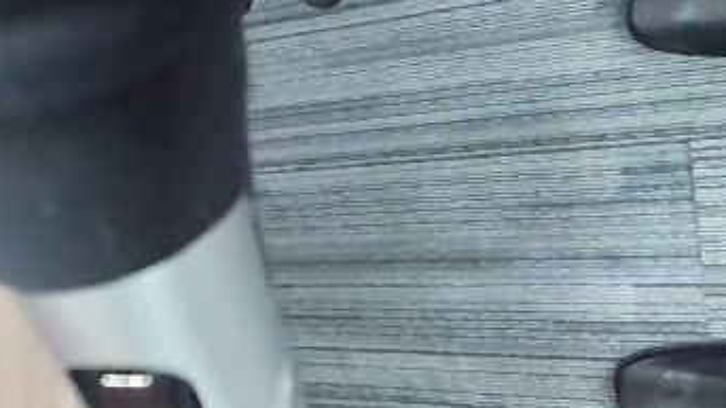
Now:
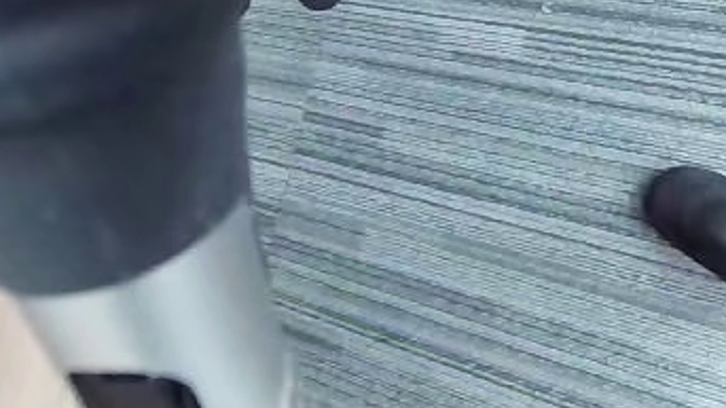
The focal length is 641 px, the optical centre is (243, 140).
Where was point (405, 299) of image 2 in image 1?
[303, 122]
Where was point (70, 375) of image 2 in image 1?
on the gripper
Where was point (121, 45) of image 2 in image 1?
on the gripper
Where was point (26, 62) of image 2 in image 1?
on the gripper
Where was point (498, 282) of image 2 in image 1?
[372, 73]
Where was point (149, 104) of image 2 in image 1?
on the gripper
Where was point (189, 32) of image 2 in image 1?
on the gripper
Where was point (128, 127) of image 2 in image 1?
on the gripper
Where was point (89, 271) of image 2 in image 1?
on the gripper
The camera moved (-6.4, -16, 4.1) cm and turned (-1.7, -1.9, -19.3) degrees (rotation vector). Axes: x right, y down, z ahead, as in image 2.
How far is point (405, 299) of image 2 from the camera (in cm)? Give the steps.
Same point in image 1: (303, 122)
Lens distortion: small
Corrected for the turn = (303, 122) rotated by (1.7, 1.9, 19.3) degrees = (330, 128)
Parallax in y = 128 - 299 = -171 px
Pixels from centre = 128 - 140 = -12 px
Depth = (focal length × move down - pixels from centre × move ahead) / parallax = (641 × (-16) - (-12) × 4.1) / (-171) = (-10256 - (-49.2)) / (-171) = -10206.8 / (-171) = 59.7 cm
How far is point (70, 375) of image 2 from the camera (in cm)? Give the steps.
Same point in image 1: it moves with the camera, so can't triangulate
Depth ≈ 7.4 cm
